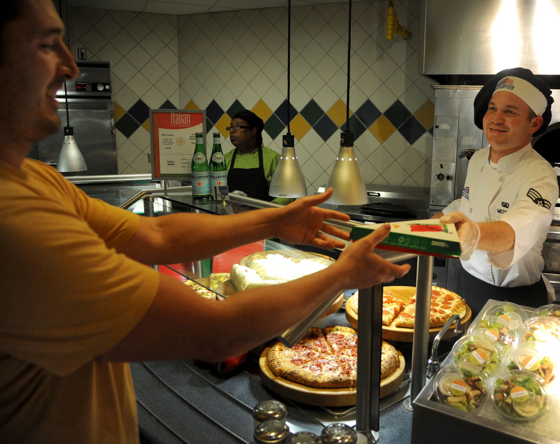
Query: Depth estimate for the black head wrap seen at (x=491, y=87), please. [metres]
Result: 2.57 m
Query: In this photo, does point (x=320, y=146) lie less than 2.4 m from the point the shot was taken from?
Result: nope
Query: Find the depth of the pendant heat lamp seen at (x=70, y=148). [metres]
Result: 3.70 m
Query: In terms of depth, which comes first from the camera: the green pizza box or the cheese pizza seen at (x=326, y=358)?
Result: the green pizza box
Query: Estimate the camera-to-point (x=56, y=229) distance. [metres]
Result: 1.27 m
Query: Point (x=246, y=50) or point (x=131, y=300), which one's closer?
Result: point (x=131, y=300)
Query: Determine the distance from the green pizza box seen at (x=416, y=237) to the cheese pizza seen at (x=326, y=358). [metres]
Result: 0.55 m
